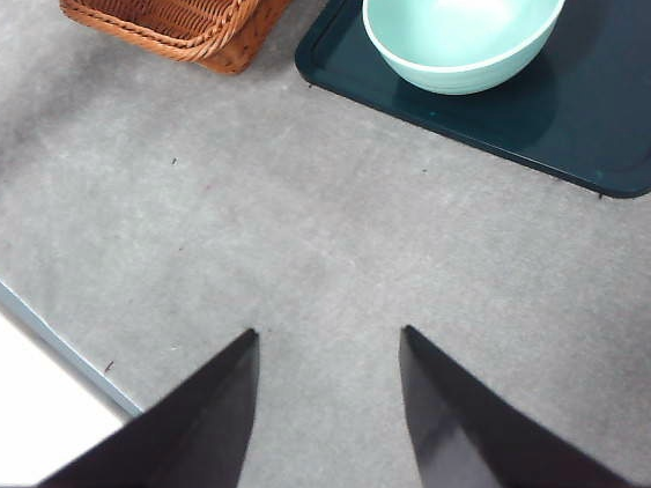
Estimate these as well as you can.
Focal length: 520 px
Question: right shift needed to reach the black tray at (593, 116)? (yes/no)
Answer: yes

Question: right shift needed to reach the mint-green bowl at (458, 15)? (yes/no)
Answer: yes

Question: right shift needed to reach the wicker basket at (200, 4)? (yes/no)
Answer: no

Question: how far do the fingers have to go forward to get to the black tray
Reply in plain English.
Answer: 218 millimetres from the fingertips.

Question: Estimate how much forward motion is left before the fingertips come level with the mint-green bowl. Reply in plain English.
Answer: 294 millimetres.

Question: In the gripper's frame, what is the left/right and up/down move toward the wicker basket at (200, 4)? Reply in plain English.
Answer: It's 113 millimetres left and 82 millimetres up.

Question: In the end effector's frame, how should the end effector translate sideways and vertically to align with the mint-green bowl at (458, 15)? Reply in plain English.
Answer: Go 93 millimetres right and 73 millimetres up.

